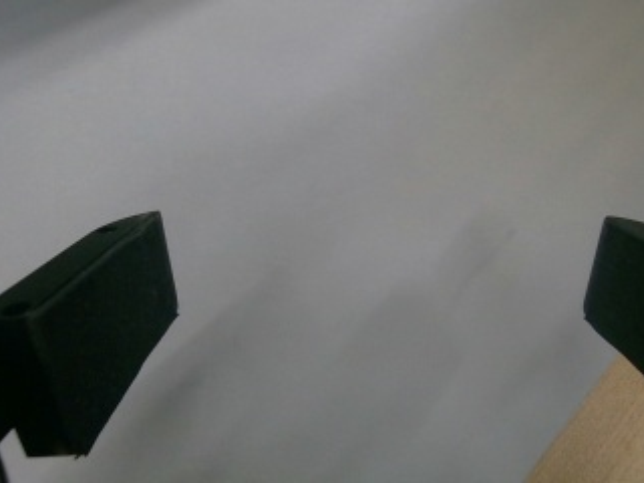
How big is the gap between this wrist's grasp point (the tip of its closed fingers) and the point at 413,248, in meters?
0.025

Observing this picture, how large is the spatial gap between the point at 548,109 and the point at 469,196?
2.10 inches

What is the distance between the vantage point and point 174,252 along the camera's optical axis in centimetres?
13.1

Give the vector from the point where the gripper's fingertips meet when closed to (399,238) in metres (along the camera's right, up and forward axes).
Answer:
(0.007, 0.003, 0.024)

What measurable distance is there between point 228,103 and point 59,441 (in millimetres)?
120

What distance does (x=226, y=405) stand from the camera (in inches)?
4.44

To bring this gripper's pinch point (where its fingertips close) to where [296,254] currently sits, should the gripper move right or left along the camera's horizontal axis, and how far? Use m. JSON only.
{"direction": "left", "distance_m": 0.025}

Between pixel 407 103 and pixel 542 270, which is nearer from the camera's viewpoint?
pixel 542 270

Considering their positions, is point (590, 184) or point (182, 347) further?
point (590, 184)

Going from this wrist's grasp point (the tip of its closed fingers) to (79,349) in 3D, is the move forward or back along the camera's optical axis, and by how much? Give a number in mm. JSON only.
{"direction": "back", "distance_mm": 45}

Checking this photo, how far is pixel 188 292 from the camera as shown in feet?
0.412

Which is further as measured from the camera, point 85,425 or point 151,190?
point 151,190

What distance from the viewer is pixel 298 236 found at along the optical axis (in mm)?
134

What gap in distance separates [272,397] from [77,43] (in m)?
0.148

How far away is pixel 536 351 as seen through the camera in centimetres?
12.0

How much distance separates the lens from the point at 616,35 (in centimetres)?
17.8

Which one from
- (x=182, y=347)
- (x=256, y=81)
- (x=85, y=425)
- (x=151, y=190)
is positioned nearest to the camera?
(x=85, y=425)

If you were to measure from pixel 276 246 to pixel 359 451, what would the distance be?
0.200 feet

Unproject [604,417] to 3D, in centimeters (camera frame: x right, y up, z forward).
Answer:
(8.3, -5.2, 12.3)

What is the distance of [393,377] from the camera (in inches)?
4.58

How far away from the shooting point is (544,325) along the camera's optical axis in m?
0.123

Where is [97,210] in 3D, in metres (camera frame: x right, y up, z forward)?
(-0.068, 0.009, 0.137)

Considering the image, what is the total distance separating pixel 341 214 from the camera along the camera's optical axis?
0.452 ft

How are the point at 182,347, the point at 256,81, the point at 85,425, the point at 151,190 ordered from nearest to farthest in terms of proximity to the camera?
1. the point at 85,425
2. the point at 182,347
3. the point at 151,190
4. the point at 256,81

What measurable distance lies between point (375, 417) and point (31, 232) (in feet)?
0.368

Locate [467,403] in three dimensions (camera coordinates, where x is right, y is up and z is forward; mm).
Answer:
(39, -43, 114)

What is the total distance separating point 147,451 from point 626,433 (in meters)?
0.132
